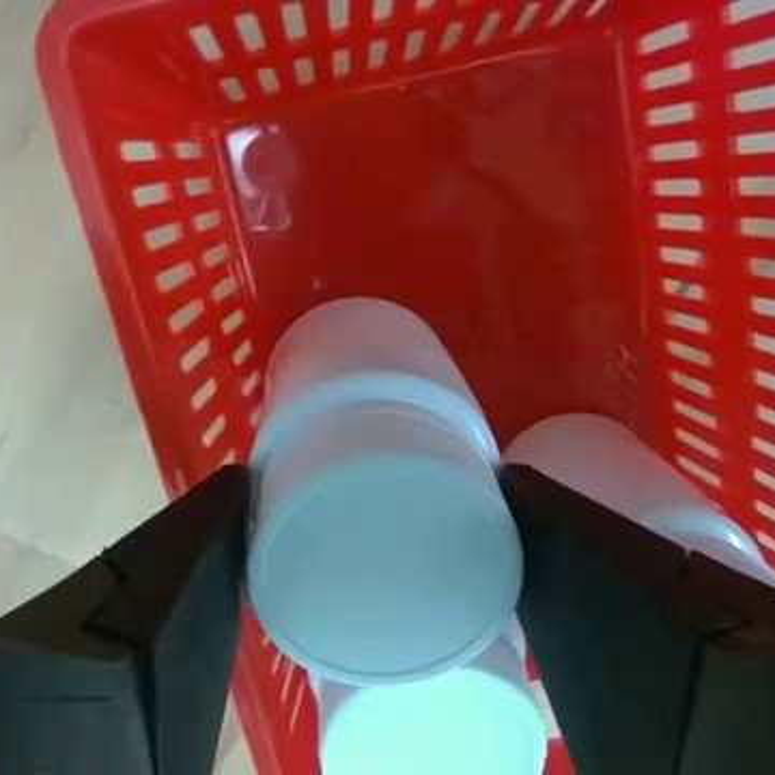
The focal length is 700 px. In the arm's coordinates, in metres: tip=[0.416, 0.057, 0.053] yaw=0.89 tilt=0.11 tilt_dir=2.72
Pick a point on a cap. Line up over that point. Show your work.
Cap: pixel (283, 485)
Where the gripper would land: (387, 505)
Offset right in the picture ≈ -0.015 m
Offset up in the picture ≈ 0.010 m
Picture right, in the arm's axes = (cos(yaw), sin(yaw)) = (cos(0.89), sin(0.89)) = (0.629, 0.777)
Picture up, in the arm's axes = (-sin(yaw), cos(yaw)) = (-0.777, 0.629)
Move = offset right × picture right + offset up × picture up = -0.015 × (0.629, 0.777) + 0.010 × (-0.777, 0.629) = (-0.017, -0.005) m
Target = tip + move = (0.416, 0.057) + (-0.017, -0.005) = (0.399, 0.052) m
Length of the move = √((-0.017)² + (-0.005)²) = 0.018 m
Lined up before the move (within 0.02 m)? 0.018 < 0.02, so yes
